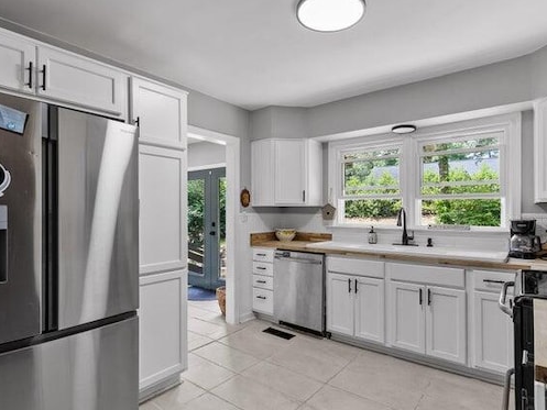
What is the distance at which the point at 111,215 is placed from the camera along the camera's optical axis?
6.02 ft

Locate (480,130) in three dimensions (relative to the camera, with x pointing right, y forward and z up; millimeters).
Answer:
(1970, 3156, 711)

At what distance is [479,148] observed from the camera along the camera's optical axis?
3.19 meters

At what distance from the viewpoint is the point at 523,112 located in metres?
2.94

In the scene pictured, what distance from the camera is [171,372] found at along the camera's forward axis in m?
2.33

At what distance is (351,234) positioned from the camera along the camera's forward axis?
154 inches

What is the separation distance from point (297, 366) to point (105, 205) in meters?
2.01

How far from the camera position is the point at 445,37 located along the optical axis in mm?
2407

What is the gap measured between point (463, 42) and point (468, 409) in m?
2.59

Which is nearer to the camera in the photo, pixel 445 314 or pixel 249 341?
pixel 445 314

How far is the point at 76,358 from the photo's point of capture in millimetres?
1650

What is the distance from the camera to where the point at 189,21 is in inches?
85.7

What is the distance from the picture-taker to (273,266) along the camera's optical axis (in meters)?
3.77

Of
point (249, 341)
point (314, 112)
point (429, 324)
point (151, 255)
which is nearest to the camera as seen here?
point (151, 255)

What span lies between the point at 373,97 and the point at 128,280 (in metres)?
2.94

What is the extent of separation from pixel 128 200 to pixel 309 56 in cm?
183

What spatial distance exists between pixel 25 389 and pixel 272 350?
2025 millimetres

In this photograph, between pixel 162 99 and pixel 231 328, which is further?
pixel 231 328

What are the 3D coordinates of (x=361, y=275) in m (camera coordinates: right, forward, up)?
(0.83, 3.09, -0.67)

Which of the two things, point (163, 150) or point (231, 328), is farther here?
point (231, 328)

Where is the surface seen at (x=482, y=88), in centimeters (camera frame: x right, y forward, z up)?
(180, 287, 100)

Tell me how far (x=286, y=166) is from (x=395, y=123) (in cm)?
128

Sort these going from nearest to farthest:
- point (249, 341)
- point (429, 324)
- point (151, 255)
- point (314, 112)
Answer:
point (151, 255) < point (429, 324) < point (249, 341) < point (314, 112)
